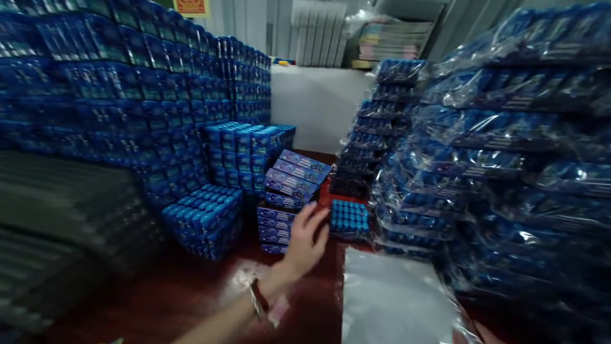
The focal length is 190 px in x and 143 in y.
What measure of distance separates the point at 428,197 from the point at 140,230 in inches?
26.50

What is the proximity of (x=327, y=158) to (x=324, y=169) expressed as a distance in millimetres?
500

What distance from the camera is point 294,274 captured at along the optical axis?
0.995 feet

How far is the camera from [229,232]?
1.640 feet

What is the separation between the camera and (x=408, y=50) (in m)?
0.653

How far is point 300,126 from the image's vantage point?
86.5 cm

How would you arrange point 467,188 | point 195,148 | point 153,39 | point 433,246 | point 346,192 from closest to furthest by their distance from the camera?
point 153,39 → point 467,188 → point 195,148 → point 433,246 → point 346,192

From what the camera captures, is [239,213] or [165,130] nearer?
[165,130]

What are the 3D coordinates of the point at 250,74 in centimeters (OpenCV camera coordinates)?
(-18.7, -43.8, 59.9)

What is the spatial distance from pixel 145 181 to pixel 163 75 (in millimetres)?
288

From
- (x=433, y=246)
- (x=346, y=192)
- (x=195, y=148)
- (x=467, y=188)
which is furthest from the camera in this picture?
(x=346, y=192)

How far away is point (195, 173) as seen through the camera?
47.2 centimetres

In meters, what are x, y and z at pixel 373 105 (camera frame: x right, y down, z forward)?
(0.234, -0.309, 0.663)

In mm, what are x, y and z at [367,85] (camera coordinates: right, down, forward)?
(245, -465, 758)

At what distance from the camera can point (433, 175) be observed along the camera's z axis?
1.330 ft

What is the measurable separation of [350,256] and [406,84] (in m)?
0.701

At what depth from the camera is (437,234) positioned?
0.469 meters

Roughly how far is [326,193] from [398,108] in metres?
0.516

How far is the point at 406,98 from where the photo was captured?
631 millimetres

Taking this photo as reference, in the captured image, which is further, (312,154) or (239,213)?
(312,154)

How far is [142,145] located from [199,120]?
6.84 inches

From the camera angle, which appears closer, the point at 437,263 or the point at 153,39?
the point at 153,39

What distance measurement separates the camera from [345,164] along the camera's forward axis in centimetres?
80.5
